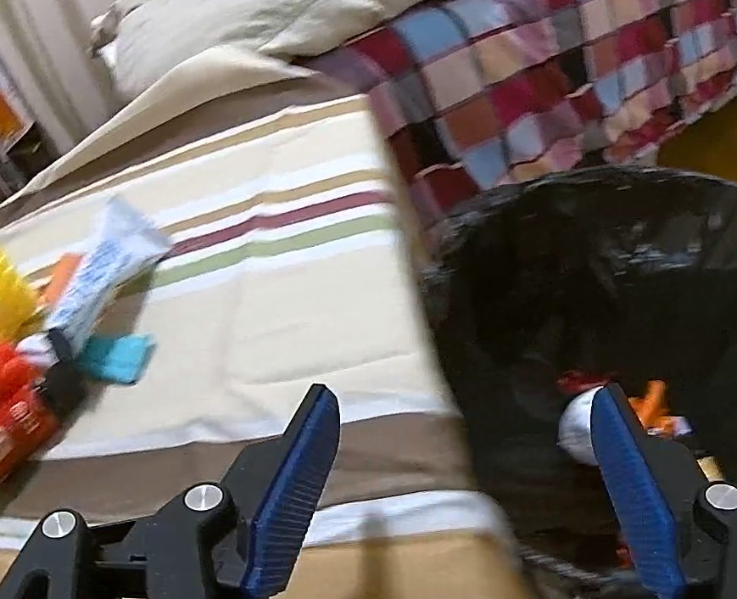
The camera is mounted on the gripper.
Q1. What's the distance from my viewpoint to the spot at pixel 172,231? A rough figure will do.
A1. 11 inches.

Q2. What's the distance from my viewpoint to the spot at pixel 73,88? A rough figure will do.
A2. 64 inches.

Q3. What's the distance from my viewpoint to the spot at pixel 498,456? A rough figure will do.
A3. 11 inches.

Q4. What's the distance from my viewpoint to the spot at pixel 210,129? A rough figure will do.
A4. 14 inches.

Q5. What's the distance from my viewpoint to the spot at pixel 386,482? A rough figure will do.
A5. 6 inches.

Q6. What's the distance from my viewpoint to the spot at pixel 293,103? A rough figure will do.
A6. 14 inches.

